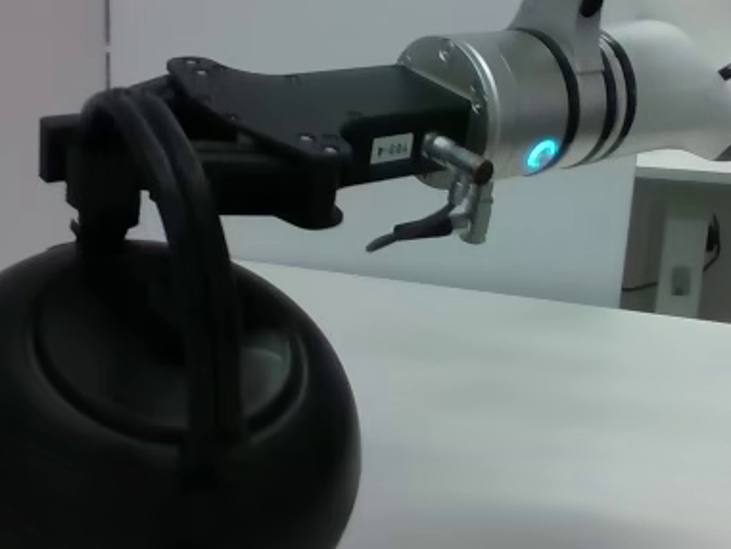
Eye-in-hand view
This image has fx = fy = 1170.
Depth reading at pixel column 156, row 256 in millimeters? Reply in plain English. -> About 342mm.
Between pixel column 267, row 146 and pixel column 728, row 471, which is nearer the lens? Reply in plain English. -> The nearer one is pixel column 267, row 146.
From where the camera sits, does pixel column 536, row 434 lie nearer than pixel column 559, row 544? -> Nope.
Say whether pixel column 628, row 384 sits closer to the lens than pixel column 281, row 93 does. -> Nope.
